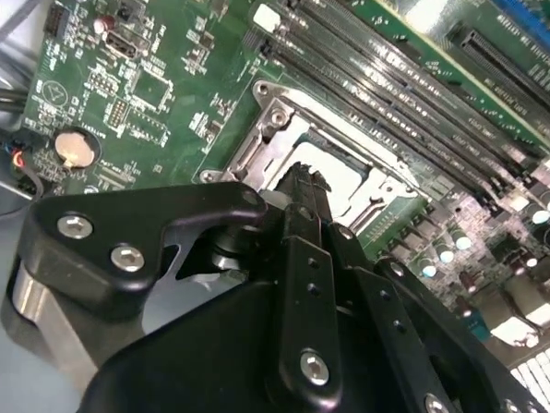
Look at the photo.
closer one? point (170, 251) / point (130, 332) point (130, 332)
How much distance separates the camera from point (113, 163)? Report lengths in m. 0.198
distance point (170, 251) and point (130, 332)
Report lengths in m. 0.026
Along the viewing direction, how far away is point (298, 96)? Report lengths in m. 0.172
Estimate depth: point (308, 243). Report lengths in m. 0.100
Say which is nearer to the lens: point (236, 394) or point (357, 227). point (236, 394)
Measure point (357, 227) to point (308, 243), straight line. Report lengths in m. 0.113
